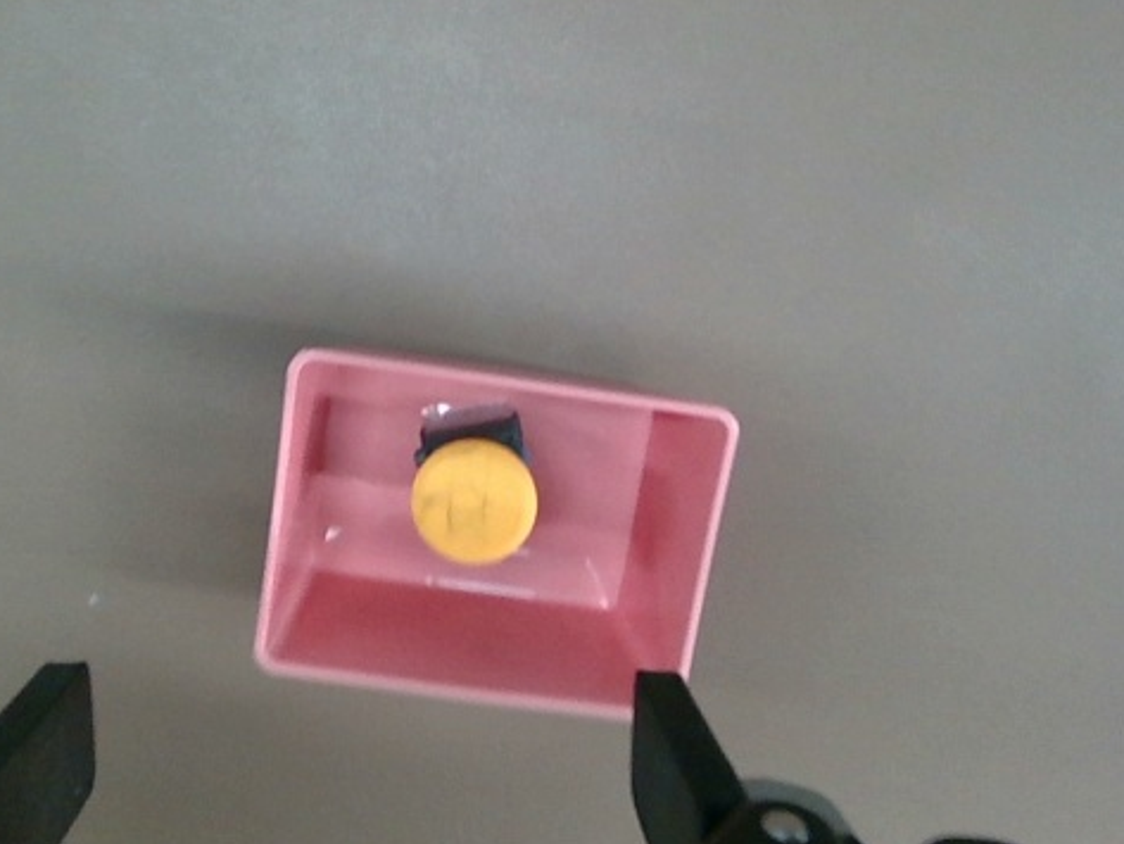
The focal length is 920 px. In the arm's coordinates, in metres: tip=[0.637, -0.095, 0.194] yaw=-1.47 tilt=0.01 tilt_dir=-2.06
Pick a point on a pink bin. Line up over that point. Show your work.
Pink bin: at (550, 628)
Going straight down, the gripper lands at: (393, 448)
Gap right in the picture ≈ 0.059 m
Gap up in the picture ≈ -0.068 m
Picture right, in the arm's axes = (cos(yaw), sin(yaw)) = (cos(-1.47), sin(-1.47)) = (0.101, -0.995)
Picture up, in the arm's axes = (-sin(yaw), cos(yaw)) = (0.995, 0.101)
Move = gap right × picture right + gap up × picture up = 0.059 × (0.101, -0.995) + (-0.068) × (0.995, 0.101) = (-0.062, -0.066) m
Target = tip + move = (0.637, -0.095) + (-0.062, -0.066) = (0.575, -0.161) m
Distance to move = √((-0.062)² + (-0.066)²) = 0.091 m
Lined up to begin with (within 0.02 m)? 0.091 ≥ 0.02, so no
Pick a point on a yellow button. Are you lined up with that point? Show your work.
Yellow button: at (476, 490)
Going straight down, the gripper lands at: (393, 448)
Gap right in the picture ≈ 0.027 m
Gap up in the picture ≈ 0.005 m (as if seen from straight overhead; perspective puts the point's pixel below the landing spot)
Picture right, in the arm's axes = (cos(yaw), sin(yaw)) = (cos(-1.47), sin(-1.47)) = (0.101, -0.995)
Picture up, in the arm's axes = (-sin(yaw), cos(yaw)) = (0.995, 0.101)
Move = gap right × picture right + gap up × picture up = 0.027 × (0.101, -0.995) + 0.005 × (0.995, 0.101) = (0.008, -0.026) m
Target = tip + move = (0.637, -0.095) + (0.008, -0.026) = (0.645, -0.121) m
Distance to move = √(0.008² + (-0.026)²) = 0.027 m
Lined up (within 0.02 m)? 0.027 ≥ 0.02, so no
